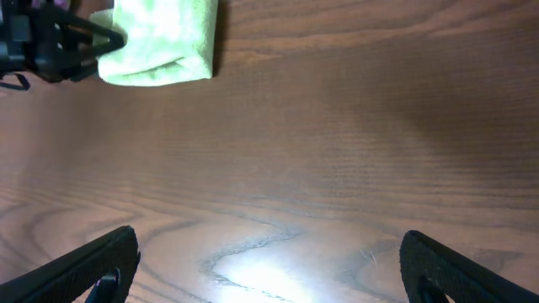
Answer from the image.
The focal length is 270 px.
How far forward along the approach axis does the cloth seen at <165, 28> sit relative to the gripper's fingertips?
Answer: 27.1 cm.
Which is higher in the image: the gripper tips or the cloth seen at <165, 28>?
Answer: The cloth seen at <165, 28>.
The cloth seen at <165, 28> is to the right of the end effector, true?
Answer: No.
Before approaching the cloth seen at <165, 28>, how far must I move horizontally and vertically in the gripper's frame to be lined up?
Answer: 11.9 cm left / 6.9 cm up.
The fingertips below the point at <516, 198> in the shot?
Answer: Yes.
